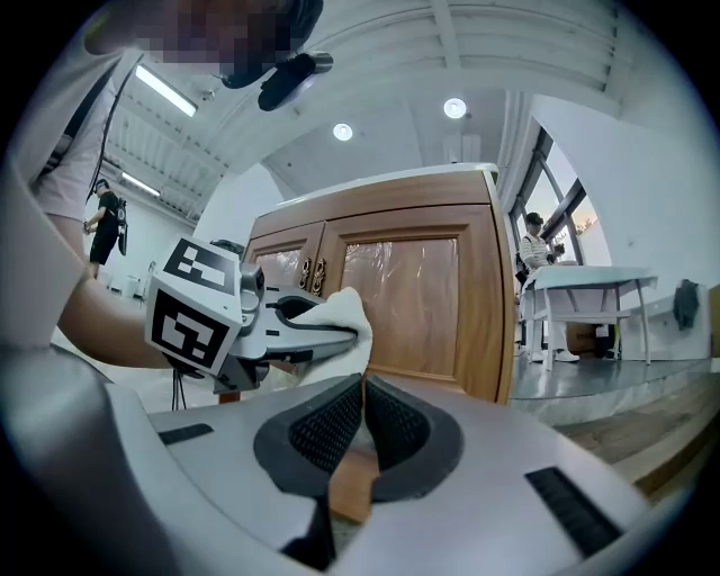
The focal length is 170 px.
In this image, the depth of pixel x=354, y=133 is roughly 435 centimetres.
From the lens, the cloth @ x=338, y=314 is about 19 centimetres away.
From where the picture was taken, pixel x=234, y=204 is about 295 centimetres away.
The camera depth at pixel x=272, y=270 is 36 centimetres.
